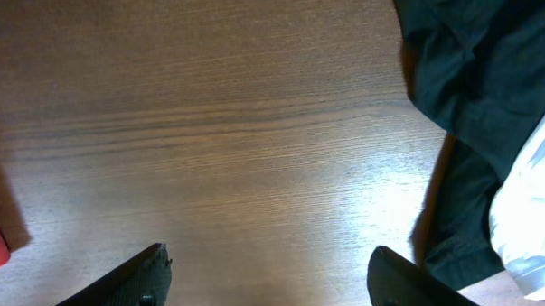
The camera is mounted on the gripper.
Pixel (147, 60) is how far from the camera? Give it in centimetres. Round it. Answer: 25
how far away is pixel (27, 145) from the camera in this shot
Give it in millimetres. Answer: 271
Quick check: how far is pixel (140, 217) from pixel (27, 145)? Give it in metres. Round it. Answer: 0.12
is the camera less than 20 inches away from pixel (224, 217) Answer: yes
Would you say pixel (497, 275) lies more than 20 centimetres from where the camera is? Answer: yes
